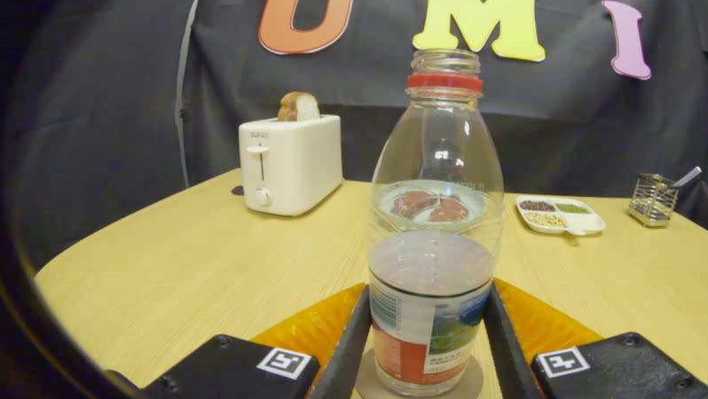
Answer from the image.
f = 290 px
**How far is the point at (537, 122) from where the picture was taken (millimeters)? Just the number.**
582

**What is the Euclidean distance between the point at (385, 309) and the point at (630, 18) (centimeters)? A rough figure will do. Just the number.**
110

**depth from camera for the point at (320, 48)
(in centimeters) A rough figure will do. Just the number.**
65

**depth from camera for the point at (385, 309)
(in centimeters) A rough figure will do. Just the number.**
11

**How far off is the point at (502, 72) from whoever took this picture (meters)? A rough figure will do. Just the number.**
0.57

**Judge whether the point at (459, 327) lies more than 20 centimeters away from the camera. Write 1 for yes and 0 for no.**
0

